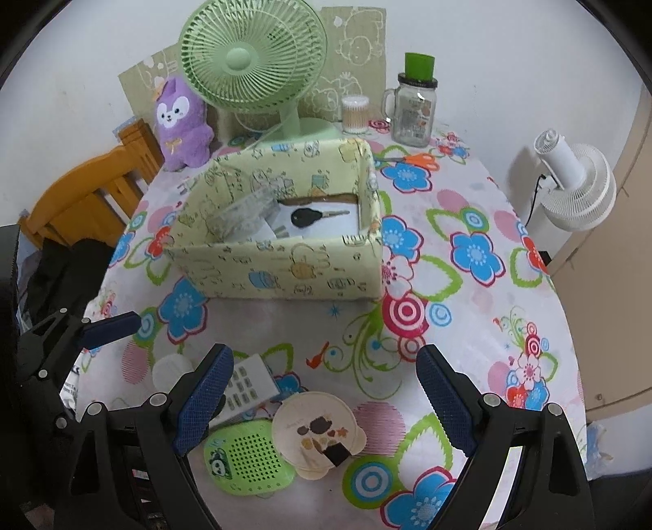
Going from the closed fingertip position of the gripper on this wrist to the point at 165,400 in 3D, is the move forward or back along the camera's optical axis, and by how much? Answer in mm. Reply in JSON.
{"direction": "back", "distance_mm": 62}

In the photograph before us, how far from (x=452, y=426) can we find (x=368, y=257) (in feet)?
0.456

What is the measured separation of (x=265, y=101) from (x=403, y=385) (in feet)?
1.308

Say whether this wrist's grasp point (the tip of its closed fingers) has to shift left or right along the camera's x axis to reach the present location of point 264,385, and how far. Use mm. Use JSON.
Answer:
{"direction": "left", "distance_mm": 54}

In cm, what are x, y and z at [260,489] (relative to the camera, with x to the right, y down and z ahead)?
(-5.8, 19.1, 16.2)

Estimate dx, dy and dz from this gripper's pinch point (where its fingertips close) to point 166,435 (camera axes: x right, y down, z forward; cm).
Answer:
(-4.8, 1.0, -7.7)

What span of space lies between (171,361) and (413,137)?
1.688 ft

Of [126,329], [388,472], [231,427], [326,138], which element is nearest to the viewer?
[126,329]

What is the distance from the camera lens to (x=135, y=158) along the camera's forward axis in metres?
0.446

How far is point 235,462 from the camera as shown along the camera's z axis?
0.583 ft

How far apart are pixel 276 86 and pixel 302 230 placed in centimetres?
20.6

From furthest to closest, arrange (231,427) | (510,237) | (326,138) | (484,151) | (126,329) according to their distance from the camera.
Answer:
1. (484,151)
2. (326,138)
3. (510,237)
4. (231,427)
5. (126,329)

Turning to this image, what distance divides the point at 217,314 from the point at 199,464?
172mm

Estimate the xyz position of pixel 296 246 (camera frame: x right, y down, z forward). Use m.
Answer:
(-0.021, -0.024, 0.184)

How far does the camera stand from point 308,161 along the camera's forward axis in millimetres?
276

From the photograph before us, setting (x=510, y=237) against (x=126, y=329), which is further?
(x=510, y=237)

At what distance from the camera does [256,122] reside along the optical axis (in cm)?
48.9

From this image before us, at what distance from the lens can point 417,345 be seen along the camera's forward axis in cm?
23.1

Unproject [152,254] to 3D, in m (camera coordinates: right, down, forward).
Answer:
(-0.277, -0.039, 0.334)

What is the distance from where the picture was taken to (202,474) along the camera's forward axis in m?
0.175

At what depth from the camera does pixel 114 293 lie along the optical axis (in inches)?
11.87

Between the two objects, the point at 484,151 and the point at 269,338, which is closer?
the point at 269,338

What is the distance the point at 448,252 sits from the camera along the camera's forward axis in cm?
28.4

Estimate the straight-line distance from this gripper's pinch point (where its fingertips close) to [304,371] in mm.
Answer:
115

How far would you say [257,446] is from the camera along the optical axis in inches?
7.45

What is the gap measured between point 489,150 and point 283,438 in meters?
0.810
